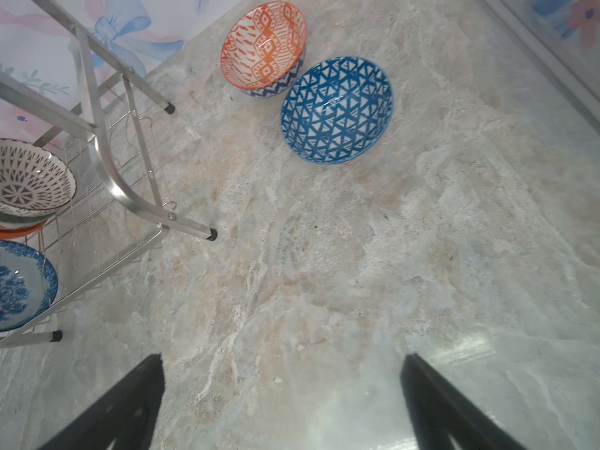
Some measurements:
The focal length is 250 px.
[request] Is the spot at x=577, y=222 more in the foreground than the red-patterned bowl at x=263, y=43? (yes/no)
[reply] yes
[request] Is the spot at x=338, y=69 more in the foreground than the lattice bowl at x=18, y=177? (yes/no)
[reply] yes
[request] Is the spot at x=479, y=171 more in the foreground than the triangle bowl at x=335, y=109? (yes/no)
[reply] yes
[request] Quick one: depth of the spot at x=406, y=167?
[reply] roughly 29.1 centimeters
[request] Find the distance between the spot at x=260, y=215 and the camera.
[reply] roughly 32.7 centimeters
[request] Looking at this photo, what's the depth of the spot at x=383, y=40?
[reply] roughly 33.2 centimeters
